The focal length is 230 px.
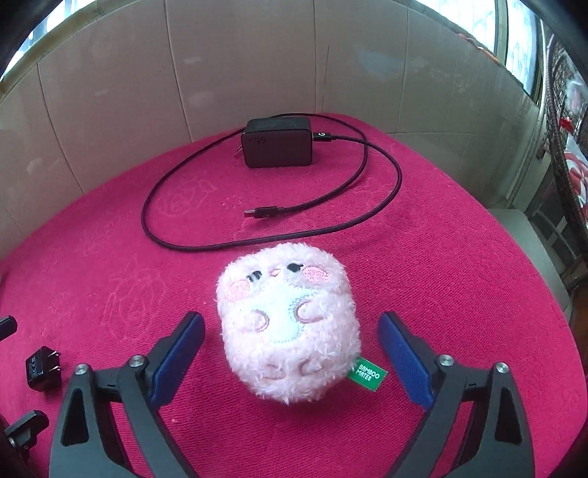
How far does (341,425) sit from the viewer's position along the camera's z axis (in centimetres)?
8.5

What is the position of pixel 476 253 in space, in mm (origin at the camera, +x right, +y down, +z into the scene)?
(149, 3, 138)

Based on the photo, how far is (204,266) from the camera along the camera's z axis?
0.148 m

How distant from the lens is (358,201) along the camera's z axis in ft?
0.587

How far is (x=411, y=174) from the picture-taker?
0.204 metres

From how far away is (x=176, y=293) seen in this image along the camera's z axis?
5.32 inches

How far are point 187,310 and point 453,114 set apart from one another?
71.7cm

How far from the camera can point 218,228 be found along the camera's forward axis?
0.169 meters

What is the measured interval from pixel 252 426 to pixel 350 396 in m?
0.051

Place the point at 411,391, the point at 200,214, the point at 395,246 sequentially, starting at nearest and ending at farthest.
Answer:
the point at 411,391, the point at 395,246, the point at 200,214

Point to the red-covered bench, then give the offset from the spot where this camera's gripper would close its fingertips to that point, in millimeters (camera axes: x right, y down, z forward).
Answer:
(459,257), offset (127, -31, 8)

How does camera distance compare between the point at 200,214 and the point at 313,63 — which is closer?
the point at 200,214

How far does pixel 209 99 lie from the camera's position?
0.245m

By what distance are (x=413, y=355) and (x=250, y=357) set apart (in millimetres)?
62

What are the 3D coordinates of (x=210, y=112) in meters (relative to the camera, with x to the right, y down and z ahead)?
(-0.113, -0.191, 0.260)

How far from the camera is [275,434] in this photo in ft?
0.274

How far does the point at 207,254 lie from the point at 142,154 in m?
0.233

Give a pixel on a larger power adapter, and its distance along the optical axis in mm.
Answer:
[278, 143], 198 mm

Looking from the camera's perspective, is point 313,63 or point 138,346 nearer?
point 138,346
